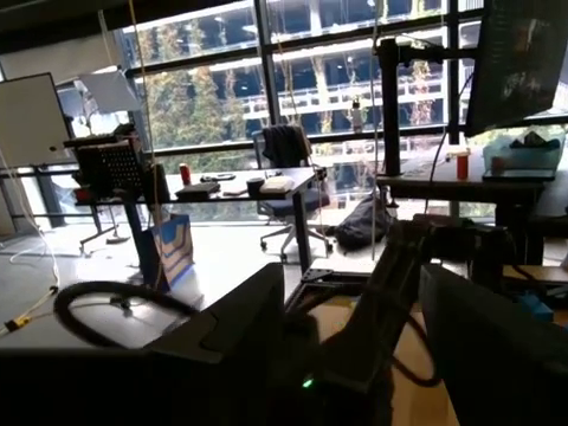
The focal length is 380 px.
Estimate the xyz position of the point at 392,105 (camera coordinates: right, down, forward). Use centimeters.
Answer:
(31.1, -30.7, 108.2)

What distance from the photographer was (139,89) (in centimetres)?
388.8

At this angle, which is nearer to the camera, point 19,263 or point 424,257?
point 424,257

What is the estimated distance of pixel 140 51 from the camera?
3.739 m

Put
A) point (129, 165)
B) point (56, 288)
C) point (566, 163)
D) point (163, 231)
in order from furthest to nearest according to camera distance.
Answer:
point (56, 288) → point (163, 231) → point (129, 165) → point (566, 163)

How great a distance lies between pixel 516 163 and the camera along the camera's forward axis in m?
0.977

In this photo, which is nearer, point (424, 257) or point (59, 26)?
point (424, 257)

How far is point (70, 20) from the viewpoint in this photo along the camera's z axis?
3871 millimetres

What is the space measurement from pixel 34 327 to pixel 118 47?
2668 mm

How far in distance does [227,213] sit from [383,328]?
145.63 inches

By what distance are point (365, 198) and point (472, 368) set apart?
3.589 meters

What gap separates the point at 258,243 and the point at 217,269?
528 mm

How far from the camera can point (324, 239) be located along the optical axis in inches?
134.86

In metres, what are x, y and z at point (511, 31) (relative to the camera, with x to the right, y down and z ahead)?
(0.566, -0.452, 0.914)

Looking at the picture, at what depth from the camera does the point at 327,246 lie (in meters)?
3.395

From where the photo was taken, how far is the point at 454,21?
9.861 ft

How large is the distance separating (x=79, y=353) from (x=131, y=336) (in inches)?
104.68

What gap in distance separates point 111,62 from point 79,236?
188.5cm

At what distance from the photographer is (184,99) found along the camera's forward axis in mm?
3816

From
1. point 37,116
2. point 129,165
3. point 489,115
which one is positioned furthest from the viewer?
point 37,116

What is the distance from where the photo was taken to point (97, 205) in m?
2.589

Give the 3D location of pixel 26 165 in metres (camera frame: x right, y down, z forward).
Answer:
(-2.542, -0.473, 3.930)

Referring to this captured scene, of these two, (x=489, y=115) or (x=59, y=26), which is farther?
(x=59, y=26)
